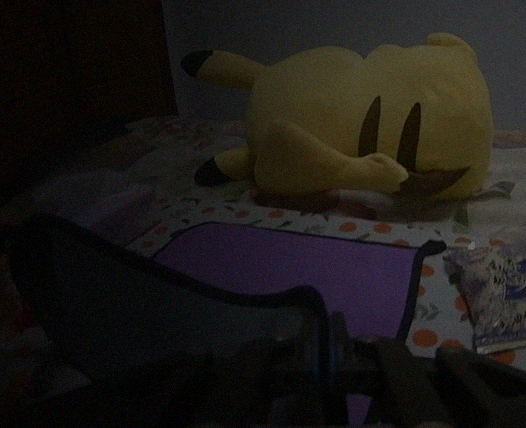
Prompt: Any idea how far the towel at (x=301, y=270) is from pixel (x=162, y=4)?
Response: 1.944 metres

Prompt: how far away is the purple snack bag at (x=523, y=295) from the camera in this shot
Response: 0.255 metres

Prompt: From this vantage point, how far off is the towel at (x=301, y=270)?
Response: 0.380 metres

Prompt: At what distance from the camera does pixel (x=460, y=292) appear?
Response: 0.313 metres

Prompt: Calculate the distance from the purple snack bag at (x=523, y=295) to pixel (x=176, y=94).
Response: 2.036 metres

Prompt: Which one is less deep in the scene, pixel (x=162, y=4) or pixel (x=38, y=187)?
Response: pixel (x=38, y=187)

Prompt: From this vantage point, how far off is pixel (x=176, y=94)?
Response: 2.022 metres

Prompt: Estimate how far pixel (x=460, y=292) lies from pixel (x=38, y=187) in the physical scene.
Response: 0.805 metres

